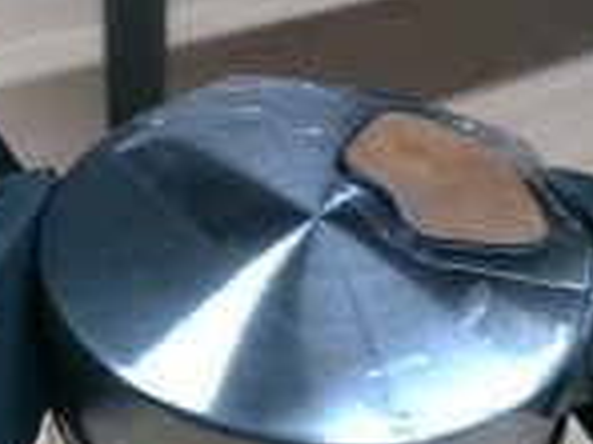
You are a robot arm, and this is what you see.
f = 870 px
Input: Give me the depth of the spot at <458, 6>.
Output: 0.323 m
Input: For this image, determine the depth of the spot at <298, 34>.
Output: 0.289 m
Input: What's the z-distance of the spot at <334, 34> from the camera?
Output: 0.291 m
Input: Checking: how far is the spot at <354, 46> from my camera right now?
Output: 0.286 m
